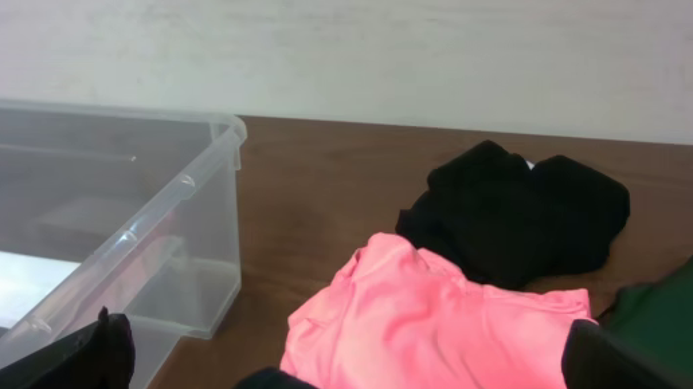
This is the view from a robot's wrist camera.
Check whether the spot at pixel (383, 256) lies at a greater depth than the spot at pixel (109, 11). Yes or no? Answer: No.
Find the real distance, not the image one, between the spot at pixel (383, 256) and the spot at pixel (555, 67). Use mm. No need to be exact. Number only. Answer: 400
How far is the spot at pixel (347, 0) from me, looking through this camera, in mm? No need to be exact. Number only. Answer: 546
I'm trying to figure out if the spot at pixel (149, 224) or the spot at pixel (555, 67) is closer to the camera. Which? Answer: spot at pixel (149, 224)
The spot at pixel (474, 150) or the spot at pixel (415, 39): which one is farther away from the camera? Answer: spot at pixel (415, 39)
